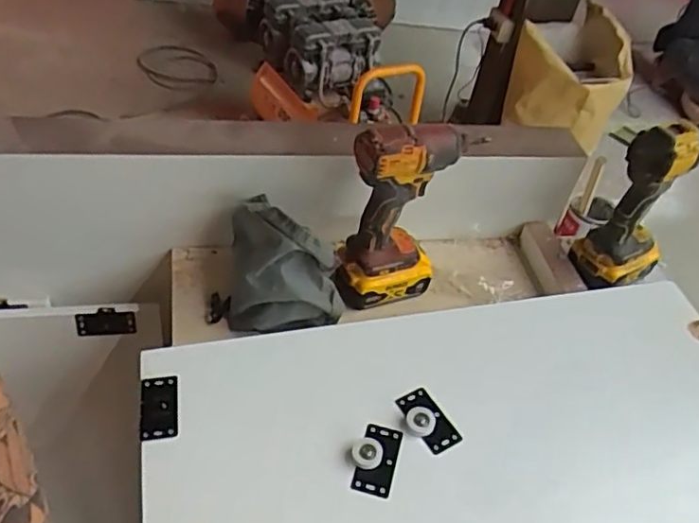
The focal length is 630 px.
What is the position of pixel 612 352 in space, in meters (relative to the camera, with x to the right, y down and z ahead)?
(0.311, 0.108, 0.738)

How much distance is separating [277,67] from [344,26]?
0.881ft

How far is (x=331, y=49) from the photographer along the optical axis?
195.5 centimetres

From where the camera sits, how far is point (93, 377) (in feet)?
2.883

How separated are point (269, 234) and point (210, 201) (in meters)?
0.127

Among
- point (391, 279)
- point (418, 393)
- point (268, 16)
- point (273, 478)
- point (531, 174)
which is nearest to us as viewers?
point (273, 478)

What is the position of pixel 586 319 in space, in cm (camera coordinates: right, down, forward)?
(29.4, 7.2, 77.3)

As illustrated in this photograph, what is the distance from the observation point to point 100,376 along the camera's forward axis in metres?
0.880

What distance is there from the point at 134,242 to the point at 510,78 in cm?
198.6

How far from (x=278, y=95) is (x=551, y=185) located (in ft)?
5.017

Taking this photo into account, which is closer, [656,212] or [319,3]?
[319,3]

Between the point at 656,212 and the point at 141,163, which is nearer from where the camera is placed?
the point at 141,163

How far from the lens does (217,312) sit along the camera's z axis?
76.5 centimetres

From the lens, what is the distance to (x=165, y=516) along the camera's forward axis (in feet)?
1.865

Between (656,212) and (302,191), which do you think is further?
(656,212)

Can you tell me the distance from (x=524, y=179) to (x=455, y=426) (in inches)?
15.94

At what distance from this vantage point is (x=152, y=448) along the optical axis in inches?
24.34

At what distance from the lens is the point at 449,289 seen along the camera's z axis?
865mm

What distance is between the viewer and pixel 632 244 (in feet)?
2.841

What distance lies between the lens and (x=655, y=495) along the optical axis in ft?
2.048

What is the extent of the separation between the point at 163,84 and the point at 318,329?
2.297 metres

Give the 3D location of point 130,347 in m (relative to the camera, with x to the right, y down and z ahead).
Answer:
(-0.303, 0.119, 0.871)

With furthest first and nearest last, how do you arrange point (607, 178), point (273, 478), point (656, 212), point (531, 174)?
point (656, 212) > point (607, 178) > point (531, 174) > point (273, 478)
